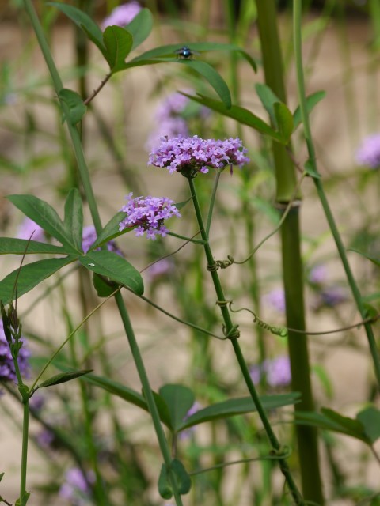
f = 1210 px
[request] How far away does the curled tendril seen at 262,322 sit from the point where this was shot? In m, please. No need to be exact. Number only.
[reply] 0.54
